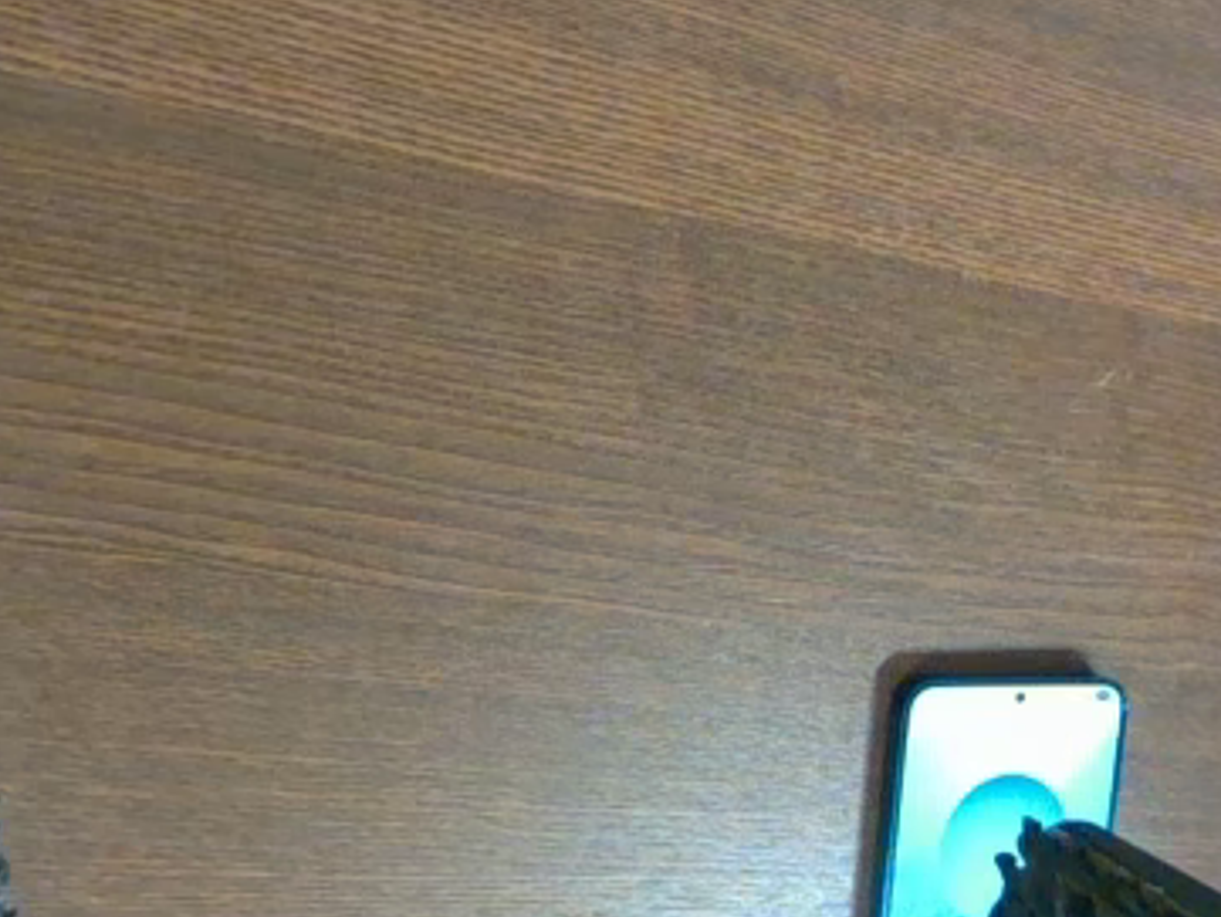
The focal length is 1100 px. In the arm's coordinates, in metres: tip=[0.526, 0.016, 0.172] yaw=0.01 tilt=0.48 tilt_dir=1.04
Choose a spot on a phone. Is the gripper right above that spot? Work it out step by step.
Phone: at (1009, 746)
Spot straight below the gripper: (329, 583)
Error right in the picture ≈ 0.195 m
Error up in the picture ≈ -0.051 m
Picture right, in the arm's axes = (cos(yaw), sin(yaw)) = (cos(0.01), sin(0.01)) = (1.000, 0.010)
Picture up, in the arm's axes = (-sin(yaw), cos(yaw)) = (-0.010, 1.000)
Move = error right × picture right + error up × picture up = 0.195 × (1.000, 0.010) + (-0.051) × (-0.010, 1.000) = (0.196, -0.049) m
Goal = tip + move = (0.526, 0.016) + (0.196, -0.049) = (0.722, -0.033) m
Distance to move = √(0.196² + (-0.049)²) = 0.202 m
Lined up (within 0.02 m)? 0.202 ≥ 0.02, so no
